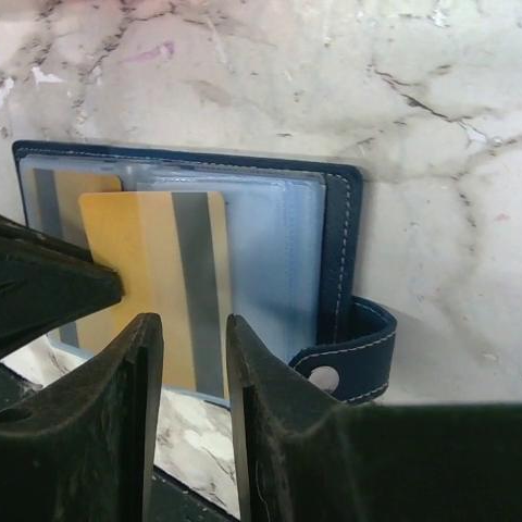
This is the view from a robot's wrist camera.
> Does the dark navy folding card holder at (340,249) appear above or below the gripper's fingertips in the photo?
Above
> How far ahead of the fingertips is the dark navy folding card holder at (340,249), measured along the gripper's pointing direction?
1.5 centimetres
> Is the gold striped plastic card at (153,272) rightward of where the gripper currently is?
No
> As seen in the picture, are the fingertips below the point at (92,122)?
Yes
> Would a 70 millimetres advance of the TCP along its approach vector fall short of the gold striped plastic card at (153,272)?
No
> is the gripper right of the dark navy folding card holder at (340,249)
No
